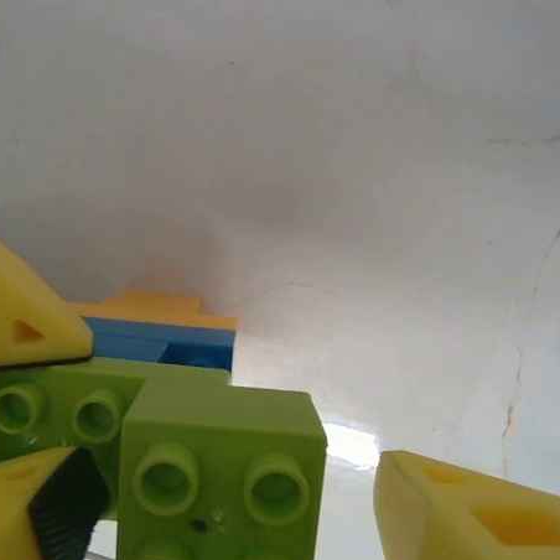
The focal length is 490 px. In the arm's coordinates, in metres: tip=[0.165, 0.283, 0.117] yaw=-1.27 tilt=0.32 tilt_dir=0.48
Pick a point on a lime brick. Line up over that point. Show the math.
Lime brick: pixel (218, 490)
Where the gripper would land: (228, 471)
Offset right in the image ≈ -0.002 m
Offset up in the image ≈ 0.005 m (measured parallel to the ground, though from here the point appears below the landing spot)
Image right, in the arm's axes = (cos(yaw), sin(yaw)) = (cos(-1.27), sin(-1.27)) = (0.296, -0.955)
Image up, in the arm's axes = (-sin(yaw), cos(yaw)) = (0.955, 0.296)
Move = offset right × image right + offset up × image up = -0.002 × (0.296, -0.955) + 0.005 × (0.955, 0.296) = (0.004, 0.003) m
New position = tip + move = (0.165, 0.283) + (0.004, 0.003) = (0.169, 0.286) m
Distance to move = √(0.004² + 0.003²) = 0.005 m
Lined up already (within 0.02 m)? 0.005 < 0.02, so yes
